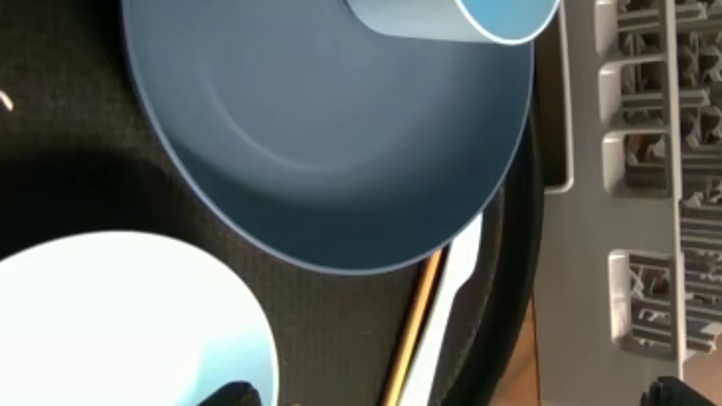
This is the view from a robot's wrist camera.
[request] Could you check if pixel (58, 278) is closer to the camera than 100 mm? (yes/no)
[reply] No
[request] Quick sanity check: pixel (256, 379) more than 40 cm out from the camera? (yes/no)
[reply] No
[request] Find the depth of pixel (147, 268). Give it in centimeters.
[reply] 24.2 cm
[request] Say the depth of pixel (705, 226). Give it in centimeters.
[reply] 47.1 cm
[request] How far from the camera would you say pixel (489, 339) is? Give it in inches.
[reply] 14.9 in
